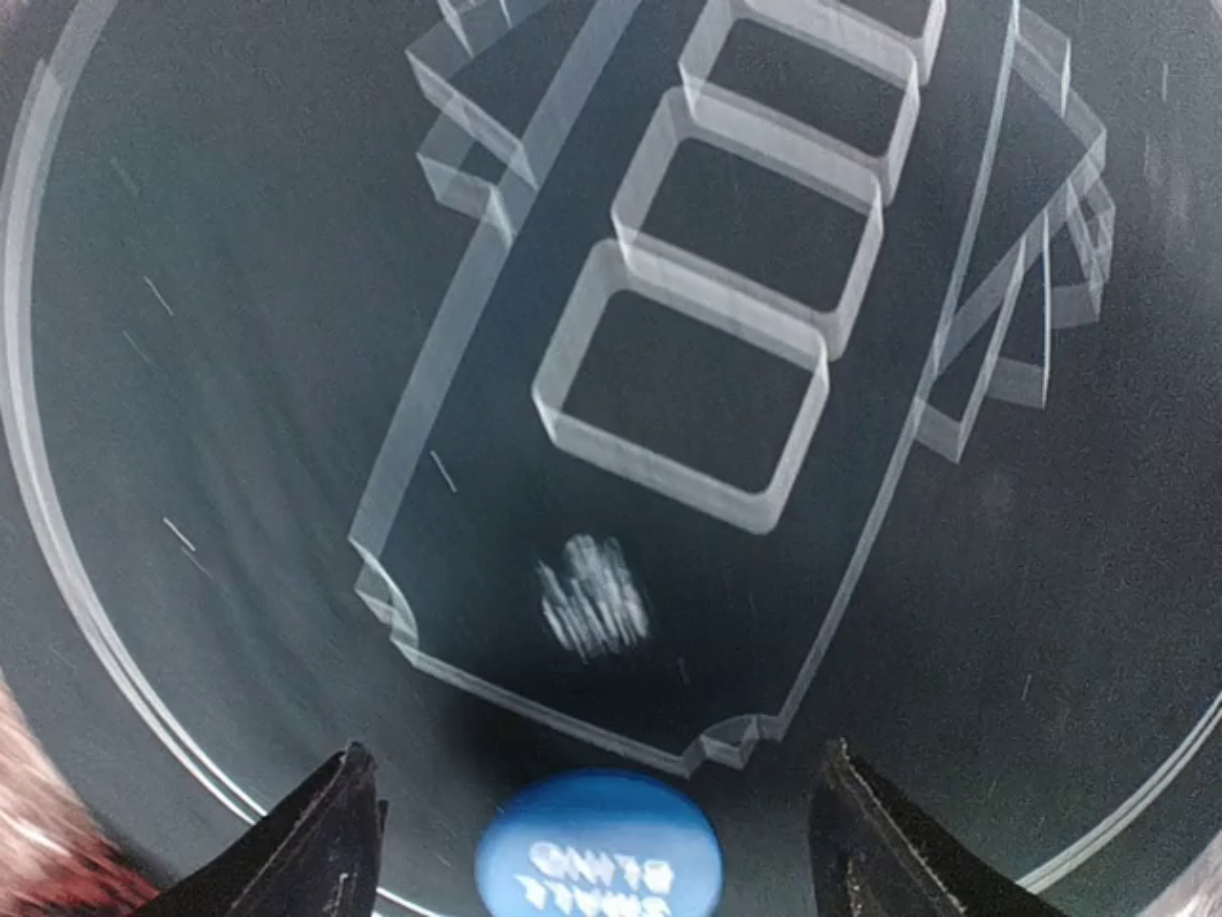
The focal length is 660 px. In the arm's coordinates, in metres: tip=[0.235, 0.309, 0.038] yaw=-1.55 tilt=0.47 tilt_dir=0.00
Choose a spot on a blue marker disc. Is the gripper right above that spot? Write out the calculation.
Blue marker disc: at (596, 841)
Spot straight below the gripper: (595, 743)
Error right in the picture ~ 0.000 m
Error up in the picture ~ -0.016 m
Picture right, in the arm's axes = (cos(yaw), sin(yaw)) = (cos(-1.55), sin(-1.55)) = (0.021, -1.000)
Picture up, in the arm's axes = (-sin(yaw), cos(yaw)) = (1.000, 0.021)
Move = error right * picture right + error up * picture up = 0.000 * (0.021, -1.000) + (-0.016) * (1.000, 0.021) = (-0.016, 0.000) m
New position = tip + move = (0.235, 0.309) + (-0.016, 0.000) = (0.219, 0.309) m
Distance to move = sqrt((-0.016)**2 + 0.000**2) = 0.016 m
Lined up (within 0.02 m)? 0.016 < 0.02, so yes
